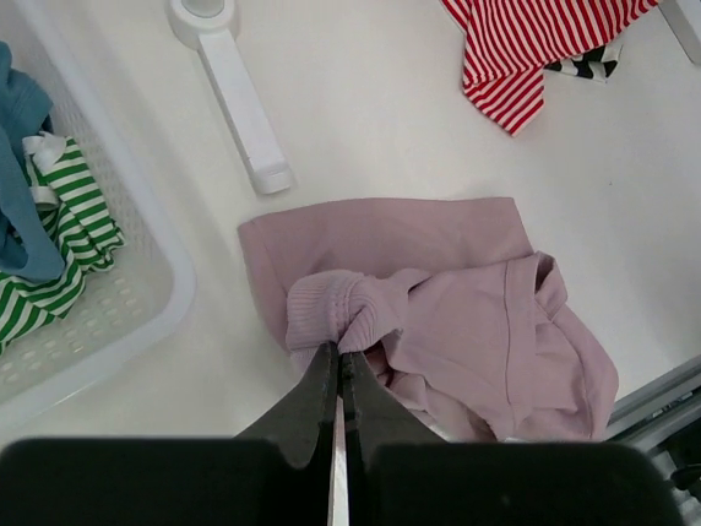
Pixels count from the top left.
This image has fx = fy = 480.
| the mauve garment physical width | 25.8 cm. |
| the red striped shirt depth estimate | 48.7 cm. |
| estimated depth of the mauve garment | 38.4 cm. |
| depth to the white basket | 36.9 cm. |
